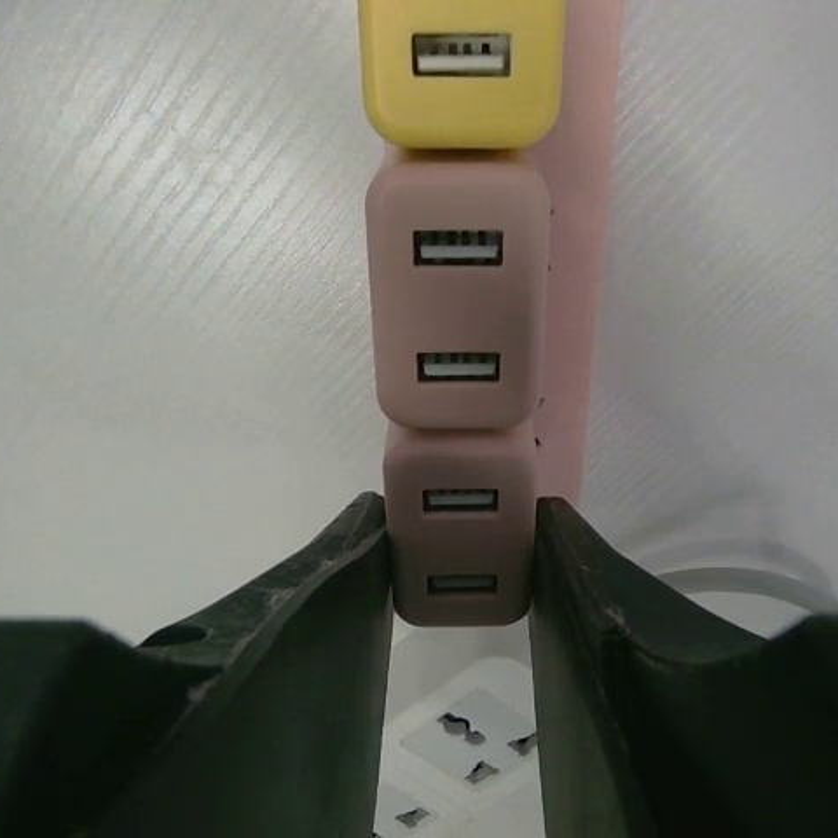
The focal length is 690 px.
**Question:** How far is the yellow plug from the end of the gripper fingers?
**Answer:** 90 millimeters

